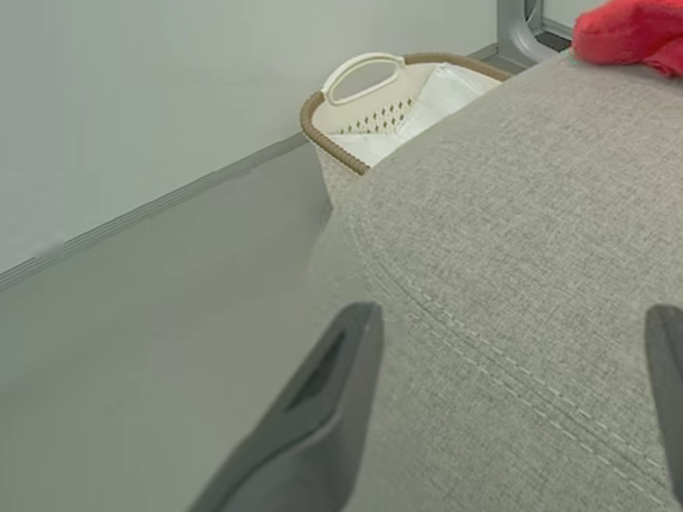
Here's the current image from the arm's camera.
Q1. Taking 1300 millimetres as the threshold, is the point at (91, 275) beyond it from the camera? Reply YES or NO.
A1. NO.

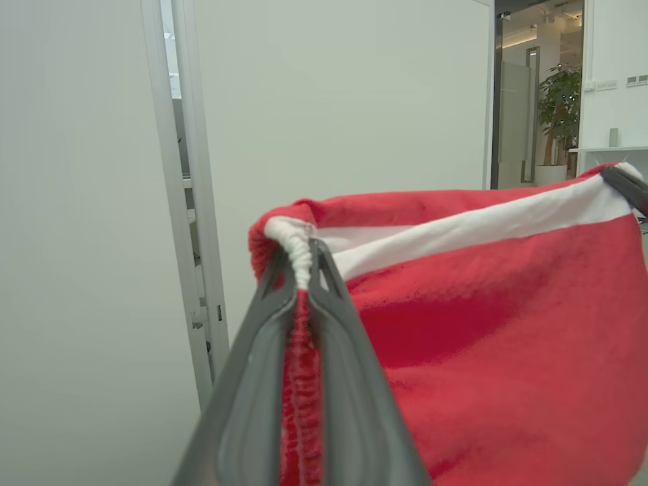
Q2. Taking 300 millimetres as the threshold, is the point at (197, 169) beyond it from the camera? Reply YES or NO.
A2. YES.

